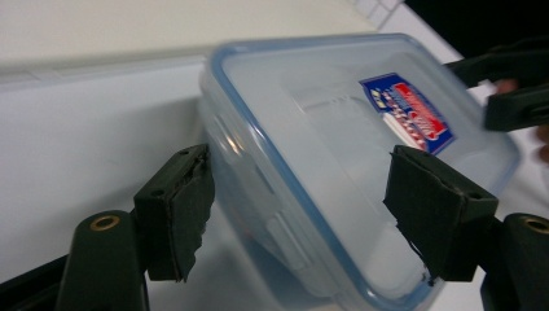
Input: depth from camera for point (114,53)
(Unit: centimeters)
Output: Roughly 15.9 centimeters.
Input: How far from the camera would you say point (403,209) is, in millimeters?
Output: Looks like 91 millimeters.
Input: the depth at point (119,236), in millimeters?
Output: The camera is 62 millimeters from point (119,236).
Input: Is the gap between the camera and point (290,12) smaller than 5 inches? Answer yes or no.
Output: no
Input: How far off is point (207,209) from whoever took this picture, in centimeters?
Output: Approximately 9.8 centimeters.
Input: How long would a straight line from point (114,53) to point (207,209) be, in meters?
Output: I'd say 0.120 meters.
